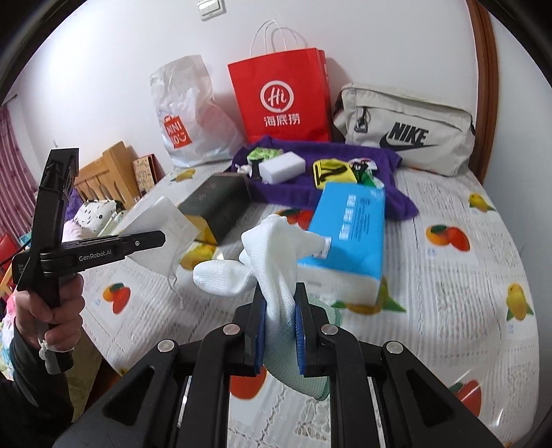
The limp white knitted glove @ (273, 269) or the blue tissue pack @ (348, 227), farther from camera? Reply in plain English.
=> When the limp white knitted glove @ (273, 269) and the blue tissue pack @ (348, 227) are compared by camera distance, the farther is the blue tissue pack.
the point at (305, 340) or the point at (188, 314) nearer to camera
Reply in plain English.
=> Looking at the point at (305, 340) and the point at (188, 314), the camera sits closer to the point at (305, 340).
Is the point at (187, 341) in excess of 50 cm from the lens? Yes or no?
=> no
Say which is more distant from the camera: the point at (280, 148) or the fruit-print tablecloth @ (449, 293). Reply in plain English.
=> As for the point at (280, 148) and the fruit-print tablecloth @ (449, 293), the farther away is the point at (280, 148).
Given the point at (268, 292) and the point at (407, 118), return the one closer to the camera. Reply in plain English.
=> Looking at the point at (268, 292) and the point at (407, 118), the camera sits closer to the point at (268, 292).
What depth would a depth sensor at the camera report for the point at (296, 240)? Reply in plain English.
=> The depth of the point at (296, 240) is 12.8 cm.
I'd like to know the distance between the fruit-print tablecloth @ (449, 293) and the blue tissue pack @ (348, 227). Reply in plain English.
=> The distance from the fruit-print tablecloth @ (449, 293) to the blue tissue pack @ (348, 227) is 15.8 cm.
